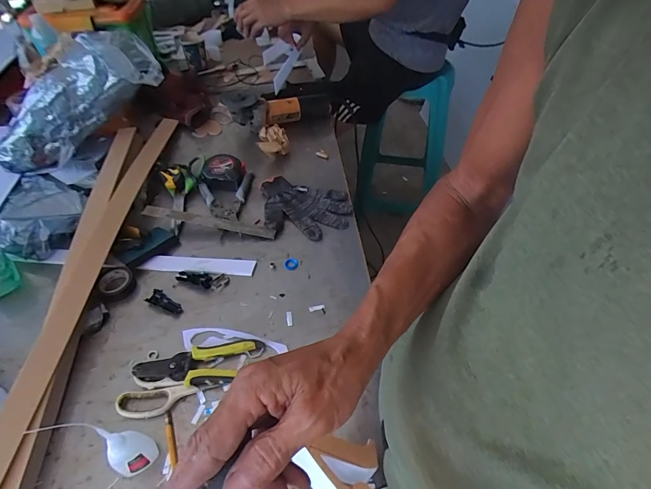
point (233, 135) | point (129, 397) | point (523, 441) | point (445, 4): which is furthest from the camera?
point (445, 4)

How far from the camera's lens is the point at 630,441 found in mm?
193

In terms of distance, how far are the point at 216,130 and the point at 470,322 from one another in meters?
0.850

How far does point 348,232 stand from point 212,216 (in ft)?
0.867

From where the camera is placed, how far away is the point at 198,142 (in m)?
0.920

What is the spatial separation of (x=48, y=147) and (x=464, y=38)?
4.112ft

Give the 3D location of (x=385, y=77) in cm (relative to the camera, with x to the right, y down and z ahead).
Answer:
(19.4, -53.8, 120.1)

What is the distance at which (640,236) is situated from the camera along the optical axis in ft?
0.576

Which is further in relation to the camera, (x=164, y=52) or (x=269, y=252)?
(x=164, y=52)

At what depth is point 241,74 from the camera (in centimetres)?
113.3

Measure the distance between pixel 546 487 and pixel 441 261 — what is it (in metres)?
0.183

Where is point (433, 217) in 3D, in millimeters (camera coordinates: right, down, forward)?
(107, -27, 370)

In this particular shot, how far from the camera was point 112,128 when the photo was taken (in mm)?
925

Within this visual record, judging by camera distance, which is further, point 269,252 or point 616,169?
point 269,252

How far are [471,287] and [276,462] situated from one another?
0.649 feet

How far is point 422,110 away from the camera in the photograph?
2.454m

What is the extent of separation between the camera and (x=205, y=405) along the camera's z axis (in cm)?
49.2

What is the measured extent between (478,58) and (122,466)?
1.599 meters

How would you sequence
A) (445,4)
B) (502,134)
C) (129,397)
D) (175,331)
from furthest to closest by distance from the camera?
1. (445,4)
2. (175,331)
3. (129,397)
4. (502,134)

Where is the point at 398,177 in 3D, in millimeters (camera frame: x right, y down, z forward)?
(392, -357, 1995)

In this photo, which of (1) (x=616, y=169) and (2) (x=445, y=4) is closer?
(1) (x=616, y=169)

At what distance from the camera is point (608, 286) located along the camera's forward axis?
192 mm

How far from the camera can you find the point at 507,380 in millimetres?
255
